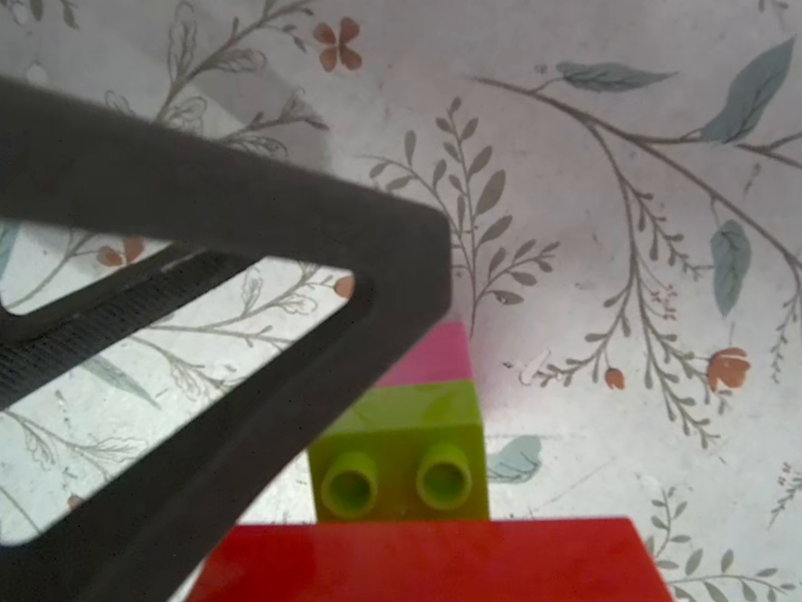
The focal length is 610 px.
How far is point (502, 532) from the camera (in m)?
0.08
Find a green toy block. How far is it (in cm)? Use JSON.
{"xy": [395, 463], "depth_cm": 10.8}
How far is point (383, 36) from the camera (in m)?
0.15
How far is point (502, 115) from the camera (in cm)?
15.1
